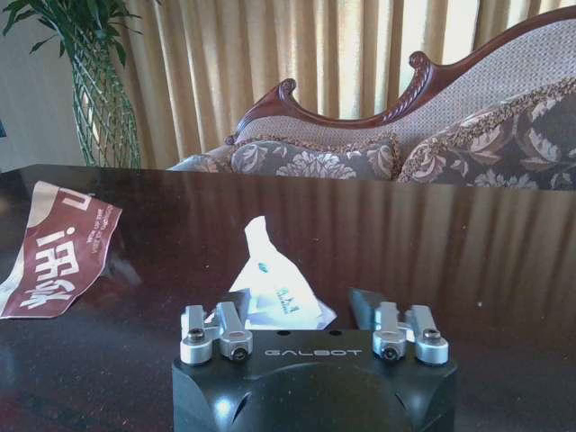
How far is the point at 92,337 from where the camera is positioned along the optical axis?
21.6 cm

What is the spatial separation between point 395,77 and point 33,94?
2309 mm

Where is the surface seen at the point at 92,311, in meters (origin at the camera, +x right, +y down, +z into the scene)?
(-0.131, 0.064, 0.239)

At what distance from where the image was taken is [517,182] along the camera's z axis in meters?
1.14

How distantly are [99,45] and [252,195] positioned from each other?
180.2 cm

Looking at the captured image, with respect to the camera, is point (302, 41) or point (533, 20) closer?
point (533, 20)

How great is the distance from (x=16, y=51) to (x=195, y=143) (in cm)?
121.2

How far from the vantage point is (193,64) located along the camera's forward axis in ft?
7.56

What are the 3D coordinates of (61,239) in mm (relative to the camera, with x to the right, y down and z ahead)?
(-182, 17, 286)

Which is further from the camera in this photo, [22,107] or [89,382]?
[22,107]

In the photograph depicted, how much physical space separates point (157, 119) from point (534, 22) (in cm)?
223.1

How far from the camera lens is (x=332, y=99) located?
2.11 meters

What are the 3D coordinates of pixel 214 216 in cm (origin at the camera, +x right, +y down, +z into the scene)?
(-7.6, -0.2, 38.8)

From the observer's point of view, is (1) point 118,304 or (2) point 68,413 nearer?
(2) point 68,413

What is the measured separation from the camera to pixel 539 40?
48.41 inches

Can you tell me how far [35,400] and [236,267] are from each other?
0.15 metres

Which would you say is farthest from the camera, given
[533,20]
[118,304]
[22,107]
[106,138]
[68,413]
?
[22,107]

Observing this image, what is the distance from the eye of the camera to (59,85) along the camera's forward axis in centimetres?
247.1

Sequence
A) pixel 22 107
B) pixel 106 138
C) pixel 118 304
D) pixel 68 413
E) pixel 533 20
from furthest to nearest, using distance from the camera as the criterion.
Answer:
pixel 22 107 > pixel 106 138 > pixel 533 20 > pixel 118 304 > pixel 68 413

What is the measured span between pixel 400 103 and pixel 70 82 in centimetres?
234.8

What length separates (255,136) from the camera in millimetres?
1644

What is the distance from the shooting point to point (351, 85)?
2.01 meters

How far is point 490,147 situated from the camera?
1170mm
